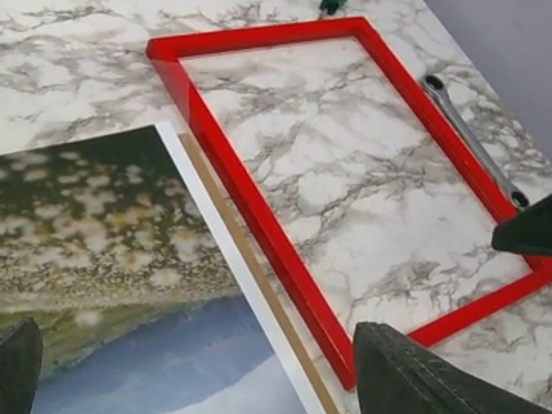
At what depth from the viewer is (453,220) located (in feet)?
2.396

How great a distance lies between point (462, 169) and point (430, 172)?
4.9cm

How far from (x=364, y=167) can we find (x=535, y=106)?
13.26 inches

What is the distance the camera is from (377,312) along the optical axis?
0.607 metres

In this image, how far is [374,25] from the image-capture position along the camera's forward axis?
0.910 metres

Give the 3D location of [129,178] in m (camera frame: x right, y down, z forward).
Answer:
(-0.142, -0.027, 0.579)

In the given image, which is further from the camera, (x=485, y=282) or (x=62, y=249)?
(x=485, y=282)

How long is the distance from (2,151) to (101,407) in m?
0.263

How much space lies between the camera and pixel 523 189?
81.7cm

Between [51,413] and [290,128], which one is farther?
[290,128]

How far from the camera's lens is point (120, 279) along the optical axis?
0.513 meters

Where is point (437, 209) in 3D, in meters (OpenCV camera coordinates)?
(0.190, 0.004, 0.731)

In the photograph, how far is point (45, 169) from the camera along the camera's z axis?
1.809 ft

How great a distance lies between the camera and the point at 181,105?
0.662 m

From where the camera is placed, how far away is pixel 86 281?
0.500 metres

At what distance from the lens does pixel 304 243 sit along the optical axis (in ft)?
2.044

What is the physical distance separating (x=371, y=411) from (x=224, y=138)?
516 millimetres

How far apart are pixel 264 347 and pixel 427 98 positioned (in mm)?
445

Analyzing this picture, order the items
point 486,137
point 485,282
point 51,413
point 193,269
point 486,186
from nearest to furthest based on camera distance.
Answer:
point 51,413, point 193,269, point 485,282, point 486,186, point 486,137

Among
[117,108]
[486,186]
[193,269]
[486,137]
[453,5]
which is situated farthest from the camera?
[453,5]

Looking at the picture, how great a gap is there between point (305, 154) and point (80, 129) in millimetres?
252

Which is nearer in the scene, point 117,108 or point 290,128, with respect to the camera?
point 117,108

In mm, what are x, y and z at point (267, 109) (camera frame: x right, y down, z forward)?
(-11, -113, 720)
